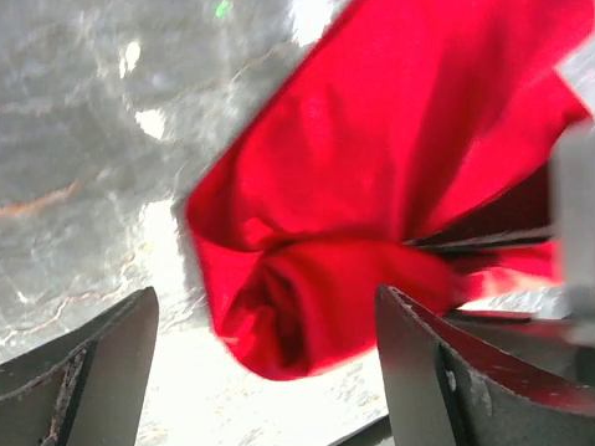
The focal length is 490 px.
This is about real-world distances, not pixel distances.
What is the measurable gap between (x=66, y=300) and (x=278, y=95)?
0.10 m

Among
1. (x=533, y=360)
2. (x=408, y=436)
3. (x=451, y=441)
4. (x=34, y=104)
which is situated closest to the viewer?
(x=451, y=441)

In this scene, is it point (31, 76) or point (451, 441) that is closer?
point (451, 441)

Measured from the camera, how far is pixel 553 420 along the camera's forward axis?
5.7 cm

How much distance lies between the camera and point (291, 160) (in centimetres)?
19.2

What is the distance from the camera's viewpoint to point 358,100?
0.662 ft

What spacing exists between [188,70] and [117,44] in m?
0.02

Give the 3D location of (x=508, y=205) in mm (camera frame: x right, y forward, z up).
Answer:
(74, 175, 6)

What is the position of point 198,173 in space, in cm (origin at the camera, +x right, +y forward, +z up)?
(-3.6, 17.3, 1.8)

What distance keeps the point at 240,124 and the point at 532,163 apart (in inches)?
7.20

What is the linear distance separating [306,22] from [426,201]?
103mm

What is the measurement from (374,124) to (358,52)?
0.03 meters

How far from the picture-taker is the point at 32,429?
0.07m

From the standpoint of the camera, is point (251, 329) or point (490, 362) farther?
point (251, 329)

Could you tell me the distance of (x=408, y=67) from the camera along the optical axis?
0.689 feet

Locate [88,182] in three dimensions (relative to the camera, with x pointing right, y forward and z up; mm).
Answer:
(-67, 152, 13)

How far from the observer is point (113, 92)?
147 millimetres

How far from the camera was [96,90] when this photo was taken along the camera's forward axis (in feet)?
0.47

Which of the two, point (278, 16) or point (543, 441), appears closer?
point (543, 441)

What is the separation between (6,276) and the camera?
14.8 centimetres

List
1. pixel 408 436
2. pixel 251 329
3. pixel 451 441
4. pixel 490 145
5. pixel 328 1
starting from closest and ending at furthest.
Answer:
pixel 451 441 → pixel 408 436 → pixel 328 1 → pixel 251 329 → pixel 490 145

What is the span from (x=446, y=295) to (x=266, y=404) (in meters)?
0.10

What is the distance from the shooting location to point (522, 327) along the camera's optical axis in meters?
0.17
